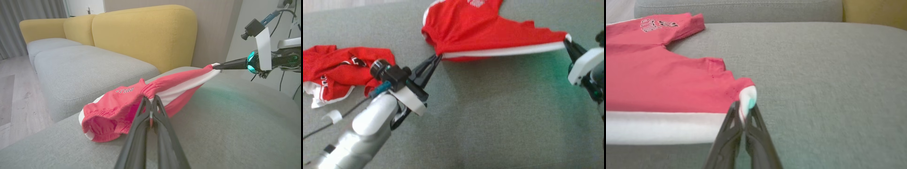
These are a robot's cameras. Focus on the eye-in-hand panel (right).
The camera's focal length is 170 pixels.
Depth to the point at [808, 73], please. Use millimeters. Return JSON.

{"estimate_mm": 225}

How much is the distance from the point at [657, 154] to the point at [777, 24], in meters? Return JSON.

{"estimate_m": 0.277}

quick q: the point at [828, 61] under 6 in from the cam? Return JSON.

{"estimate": false}

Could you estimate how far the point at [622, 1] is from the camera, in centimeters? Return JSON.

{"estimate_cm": 109.6}

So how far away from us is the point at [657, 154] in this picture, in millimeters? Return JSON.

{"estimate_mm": 155}

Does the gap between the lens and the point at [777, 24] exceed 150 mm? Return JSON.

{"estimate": true}

